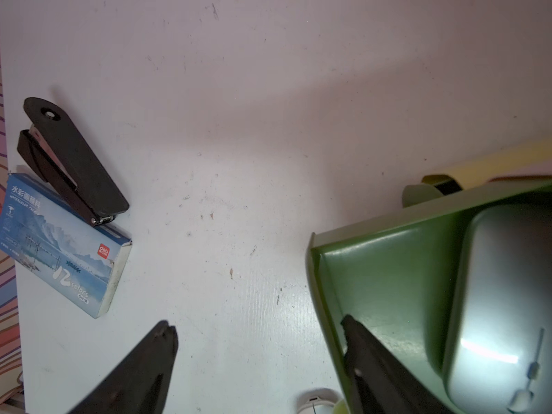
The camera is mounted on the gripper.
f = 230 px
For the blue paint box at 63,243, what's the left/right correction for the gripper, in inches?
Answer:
9.3 in left
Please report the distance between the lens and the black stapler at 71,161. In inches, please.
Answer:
~10.0 in
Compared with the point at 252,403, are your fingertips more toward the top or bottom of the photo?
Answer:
Top
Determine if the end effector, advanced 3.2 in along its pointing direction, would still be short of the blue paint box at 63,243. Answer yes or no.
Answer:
Yes
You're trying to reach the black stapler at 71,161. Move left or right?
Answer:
Left
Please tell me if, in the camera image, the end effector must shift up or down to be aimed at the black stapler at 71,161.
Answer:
Up
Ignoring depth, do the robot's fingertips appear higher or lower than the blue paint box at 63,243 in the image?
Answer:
Lower
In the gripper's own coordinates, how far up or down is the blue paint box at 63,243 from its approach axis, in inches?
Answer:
3.2 in down
